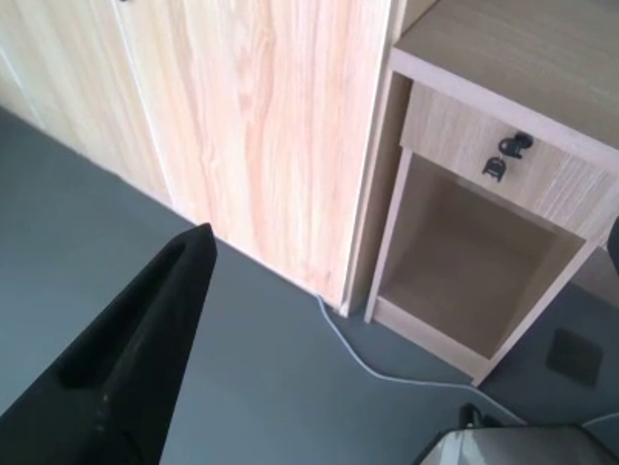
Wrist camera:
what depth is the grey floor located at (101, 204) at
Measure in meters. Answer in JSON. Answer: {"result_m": 1.371}
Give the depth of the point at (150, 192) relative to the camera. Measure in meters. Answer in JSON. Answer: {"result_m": 1.230}
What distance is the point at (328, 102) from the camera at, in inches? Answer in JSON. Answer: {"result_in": 27.2}
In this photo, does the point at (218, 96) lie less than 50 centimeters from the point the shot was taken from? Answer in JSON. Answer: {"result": false}
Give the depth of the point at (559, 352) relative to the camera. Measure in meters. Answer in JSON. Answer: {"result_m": 1.103}
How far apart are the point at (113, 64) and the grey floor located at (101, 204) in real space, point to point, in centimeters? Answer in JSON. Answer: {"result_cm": 51.7}
